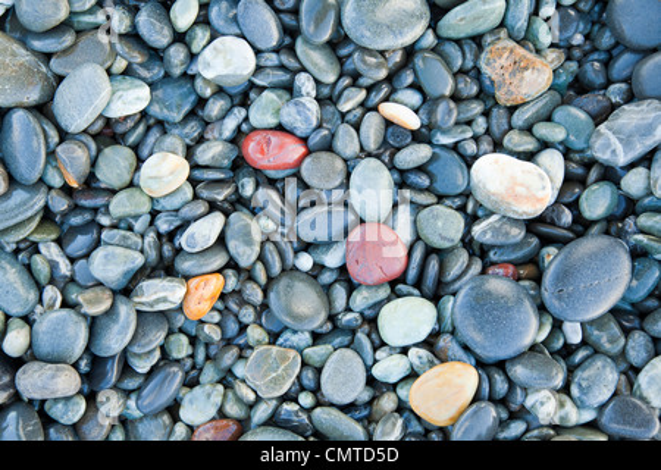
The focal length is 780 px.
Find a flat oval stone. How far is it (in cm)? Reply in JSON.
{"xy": [586, 278], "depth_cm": 45.5}
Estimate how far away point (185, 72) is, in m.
0.499
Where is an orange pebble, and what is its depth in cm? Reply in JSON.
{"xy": [444, 392], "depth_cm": 45.3}
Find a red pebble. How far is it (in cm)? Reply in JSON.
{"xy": [273, 150], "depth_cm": 48.8}
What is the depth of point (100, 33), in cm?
48.2
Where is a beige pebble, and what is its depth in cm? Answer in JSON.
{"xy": [400, 115], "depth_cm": 48.5}
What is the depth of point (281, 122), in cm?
49.5
